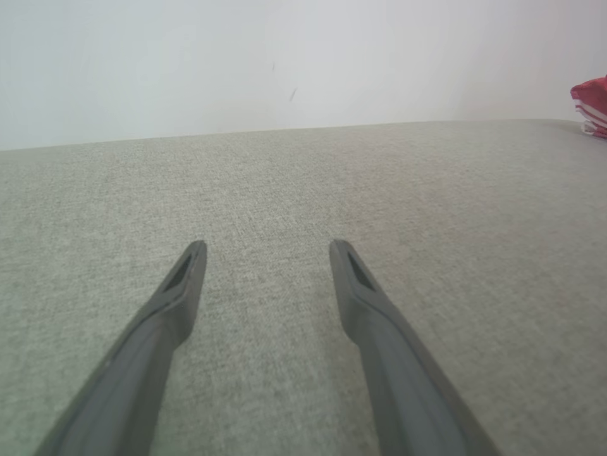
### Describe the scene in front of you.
My two dark grey gripper fingers reach out over a mostly empty, speckled grey surface. A pale wall with a couple of small marks stands behind it. At the right edge, part of a red and white item that looks like fabric is in view.

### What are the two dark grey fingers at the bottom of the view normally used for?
They are normally used for gripping and holding objects.

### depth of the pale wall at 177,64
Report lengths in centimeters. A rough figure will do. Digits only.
39

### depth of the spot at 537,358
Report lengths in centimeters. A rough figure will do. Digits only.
10

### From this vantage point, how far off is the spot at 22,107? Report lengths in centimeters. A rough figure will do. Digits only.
33

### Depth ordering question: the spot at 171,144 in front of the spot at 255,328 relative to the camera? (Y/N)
N.

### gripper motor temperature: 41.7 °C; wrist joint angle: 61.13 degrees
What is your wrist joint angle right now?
My wrist joint angle is 61.13 degrees.

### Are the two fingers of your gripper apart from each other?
Yes, there is an open gap between the two fingers.

